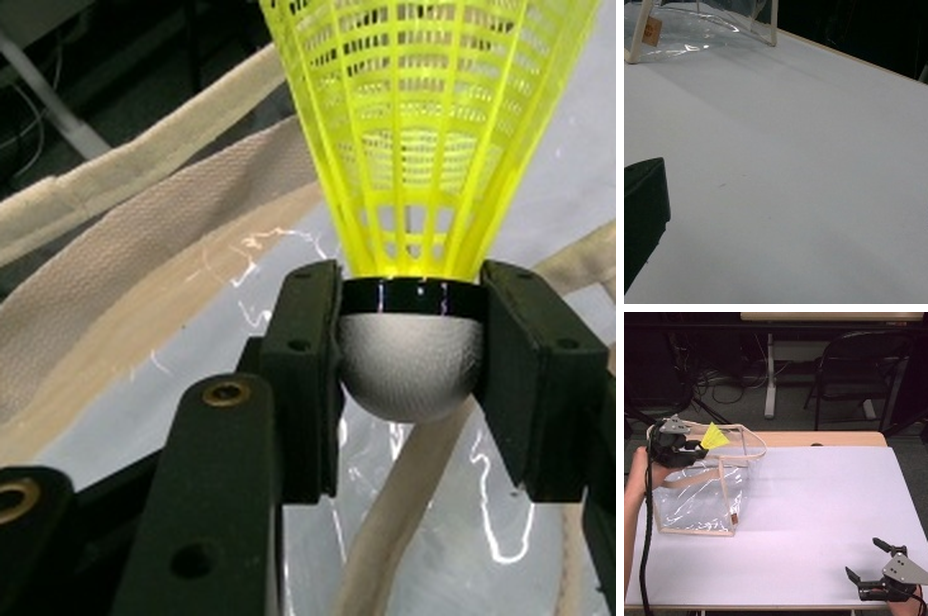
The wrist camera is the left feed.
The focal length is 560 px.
Which lies at the greater depth: the yellow skirt near column 424, row 117 or the point at column 127, row 29?
A. the point at column 127, row 29 B. the yellow skirt near column 424, row 117
A

The point at column 196, row 29 — depth?
A. 65 centimeters B. 123 centimeters C. 236 centimeters D. 451 centimeters
B

What depth would a depth sensor at the camera report for the point at column 614, row 119?
A. 136 centimeters B. 69 centimeters C. 35 centimeters
C

I want to know how far the point at column 101, row 450 is from the camera.
A. 18 centimeters B. 34 centimeters
B

